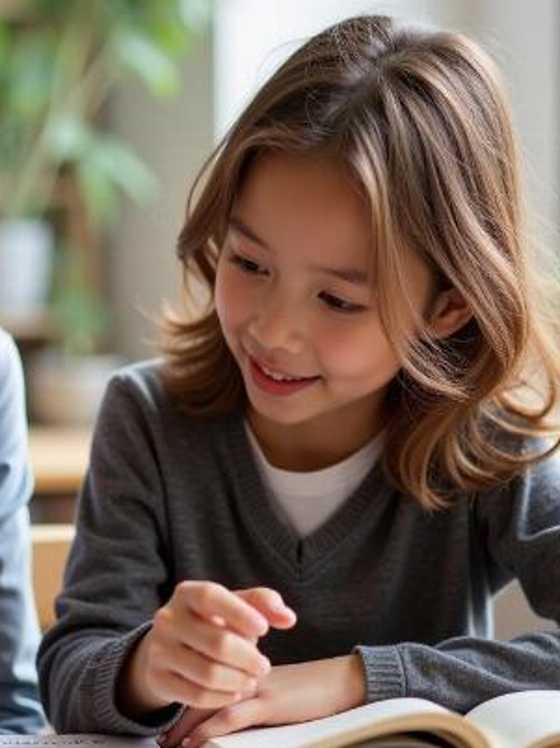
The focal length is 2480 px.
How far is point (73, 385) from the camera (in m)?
3.750
